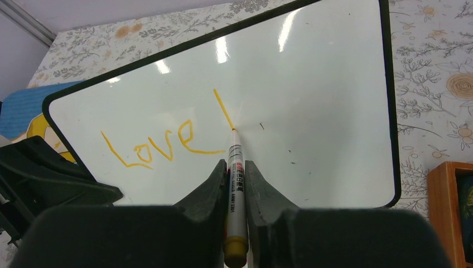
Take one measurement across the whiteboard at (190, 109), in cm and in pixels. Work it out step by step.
Physical size ≈ 30.4 cm
Endpoints: (46, 116), (391, 101)
Size in the image = √((391 − 46)² + (116 − 101)²) = 345 px
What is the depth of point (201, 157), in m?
0.23
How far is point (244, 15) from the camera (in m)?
0.47
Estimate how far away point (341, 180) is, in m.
0.23
